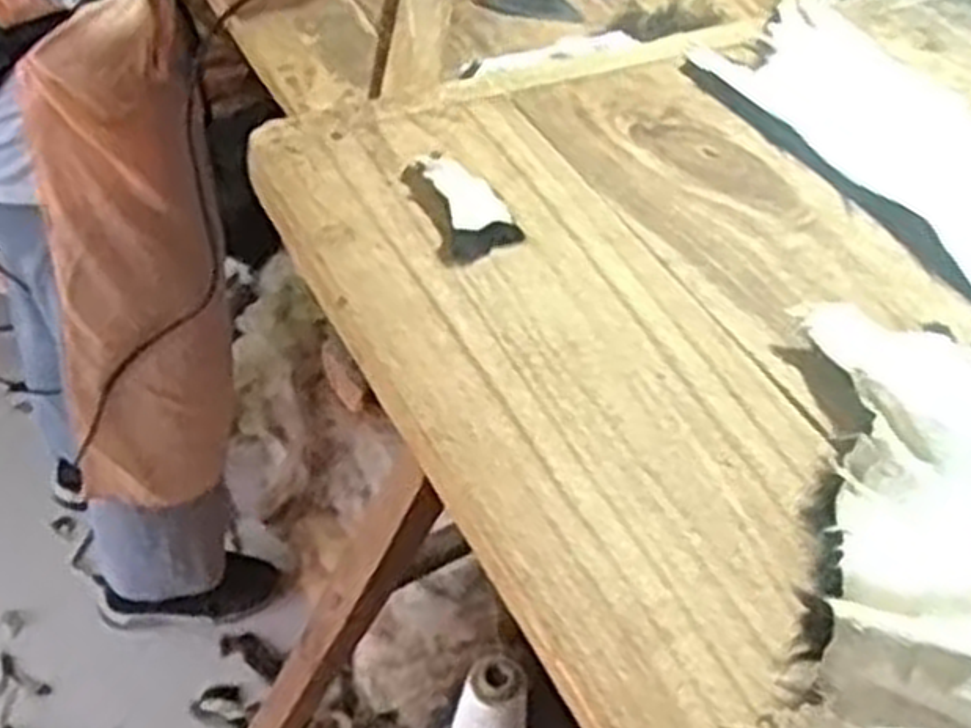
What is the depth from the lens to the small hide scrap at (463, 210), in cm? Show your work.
Edge pixels: (435, 153), (486, 256)
Physical size across the view ≈ 7.4 cm
Apparent size = sqrt((486 - 435)^2 + (256 - 153)^2) = 115 px
Focal length ≈ 1200 px
Distance = focal length * physical size / apparent size = 1200 * 7.4 / 115 = 77.2 cm
